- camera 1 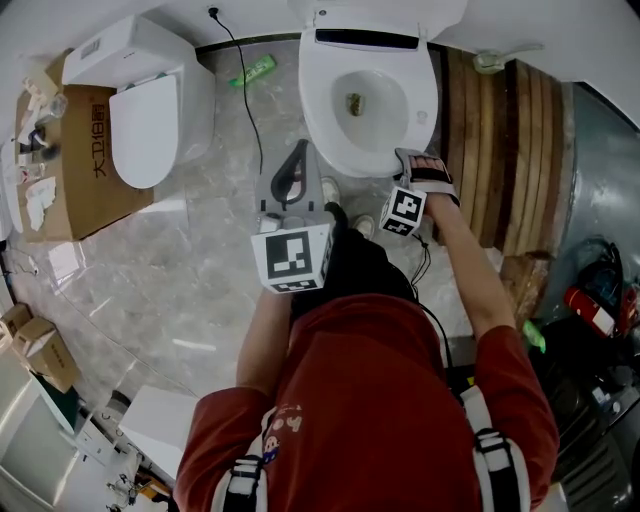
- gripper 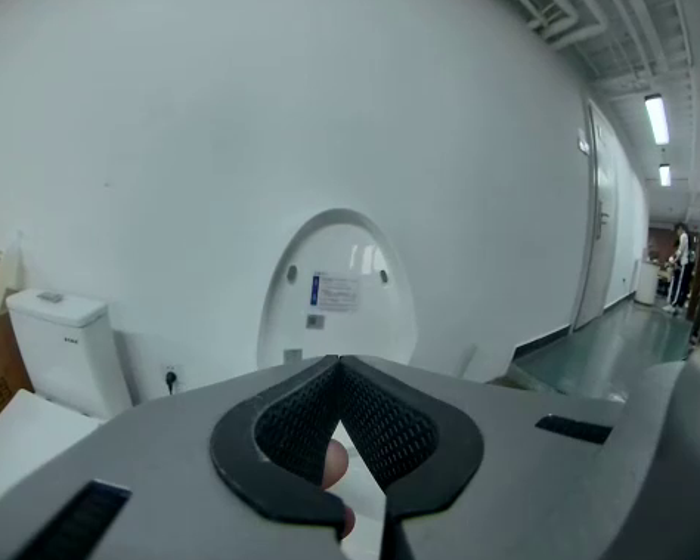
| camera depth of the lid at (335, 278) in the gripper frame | 0.613 m. |
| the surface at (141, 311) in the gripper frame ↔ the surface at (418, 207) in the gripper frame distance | 0.961 m. |
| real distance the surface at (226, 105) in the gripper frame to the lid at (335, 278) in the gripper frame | 0.593 m. |
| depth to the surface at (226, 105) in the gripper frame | 0.457 m. |
